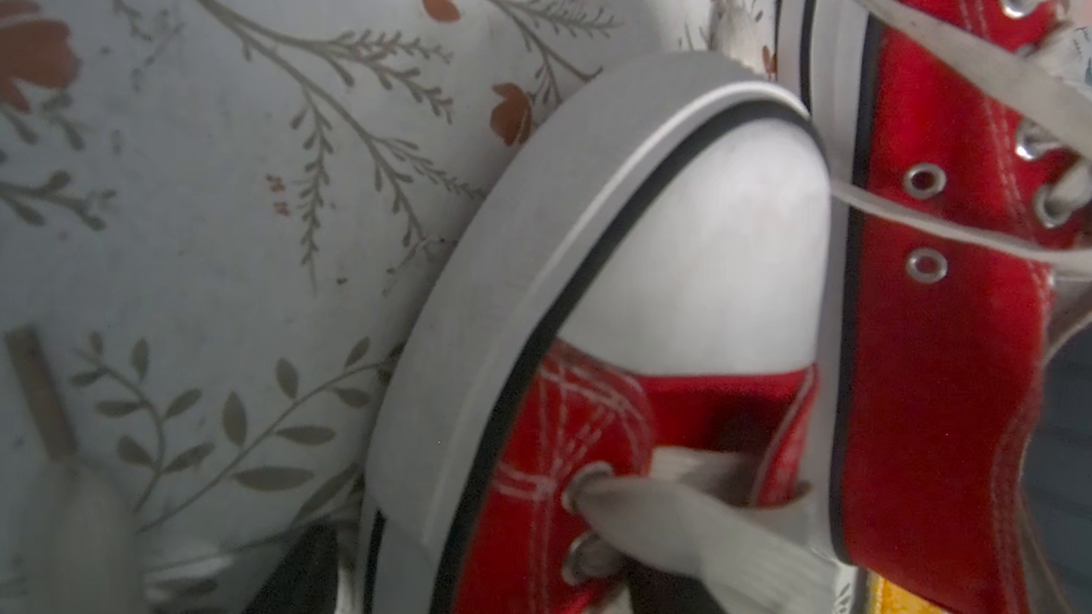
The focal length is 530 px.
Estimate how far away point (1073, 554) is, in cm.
46.1
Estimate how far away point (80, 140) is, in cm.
7.0
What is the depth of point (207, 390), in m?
0.083
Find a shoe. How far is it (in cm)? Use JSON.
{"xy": [604, 384], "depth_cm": 8.0}
